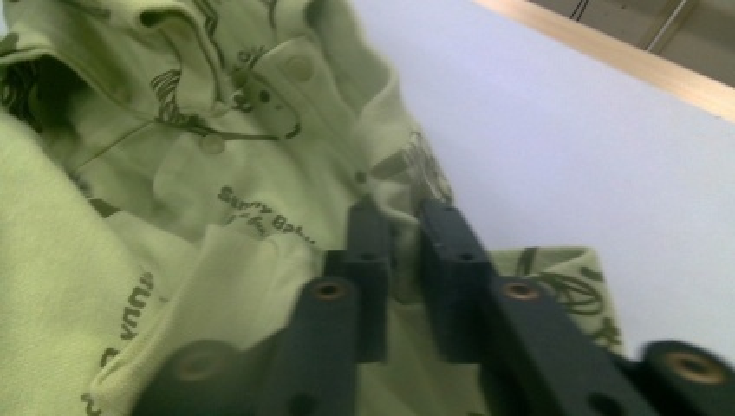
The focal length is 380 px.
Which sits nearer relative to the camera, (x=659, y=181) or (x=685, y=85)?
(x=659, y=181)

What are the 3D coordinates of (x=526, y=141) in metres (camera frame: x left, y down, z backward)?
(-0.091, -0.037, -0.215)

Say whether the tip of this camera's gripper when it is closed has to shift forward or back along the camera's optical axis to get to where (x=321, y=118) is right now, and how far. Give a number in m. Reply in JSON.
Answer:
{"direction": "forward", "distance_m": 0.050}

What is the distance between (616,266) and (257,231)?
15.8 centimetres

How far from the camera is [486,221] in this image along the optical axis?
17.7 centimetres

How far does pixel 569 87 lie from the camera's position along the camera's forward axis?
9.94 inches

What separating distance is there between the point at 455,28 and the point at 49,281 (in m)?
0.292

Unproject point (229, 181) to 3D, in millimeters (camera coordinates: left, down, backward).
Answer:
(62, -11, -170)

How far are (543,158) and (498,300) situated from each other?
0.166 meters

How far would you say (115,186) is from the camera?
164 mm

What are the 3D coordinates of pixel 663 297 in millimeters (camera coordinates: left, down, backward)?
(-126, 39, -159)

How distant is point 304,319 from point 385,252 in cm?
2.5

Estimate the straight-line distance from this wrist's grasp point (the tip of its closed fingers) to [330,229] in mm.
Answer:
49

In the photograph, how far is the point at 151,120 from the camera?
0.575 ft

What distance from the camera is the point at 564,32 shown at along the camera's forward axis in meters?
0.351

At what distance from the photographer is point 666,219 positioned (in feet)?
0.613

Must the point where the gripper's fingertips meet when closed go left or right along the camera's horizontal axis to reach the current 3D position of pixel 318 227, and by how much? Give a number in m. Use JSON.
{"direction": "left", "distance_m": 0.029}

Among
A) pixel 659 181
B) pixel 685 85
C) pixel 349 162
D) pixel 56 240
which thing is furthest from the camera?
pixel 685 85

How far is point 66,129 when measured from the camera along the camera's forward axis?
17.2 centimetres

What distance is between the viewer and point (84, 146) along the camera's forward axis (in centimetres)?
17.0

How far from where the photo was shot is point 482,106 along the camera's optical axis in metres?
0.231

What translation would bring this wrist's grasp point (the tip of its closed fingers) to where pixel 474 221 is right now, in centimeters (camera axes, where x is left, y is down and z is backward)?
(-4.1, 0.0, -6.4)

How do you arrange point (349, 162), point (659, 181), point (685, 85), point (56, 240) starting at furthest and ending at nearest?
point (685, 85) → point (659, 181) → point (349, 162) → point (56, 240)

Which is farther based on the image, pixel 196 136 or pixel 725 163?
pixel 725 163

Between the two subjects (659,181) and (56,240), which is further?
(659,181)

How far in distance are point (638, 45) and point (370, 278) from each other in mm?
1448

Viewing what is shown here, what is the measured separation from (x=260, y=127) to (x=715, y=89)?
36.9 centimetres
